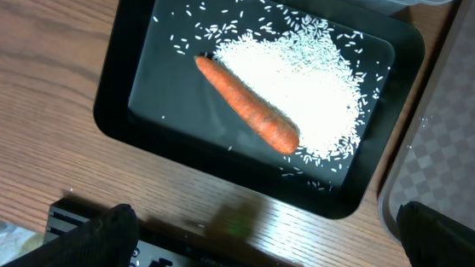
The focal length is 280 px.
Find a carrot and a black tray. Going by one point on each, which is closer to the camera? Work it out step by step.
Carrot: at (272, 127), depth: about 26.7 cm
Black tray: at (130, 120), depth: about 30.4 cm
Depths: 26.7 < 30.4
Closer to the camera: carrot
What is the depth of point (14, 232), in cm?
34.5
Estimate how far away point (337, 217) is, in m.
0.265
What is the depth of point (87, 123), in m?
0.312
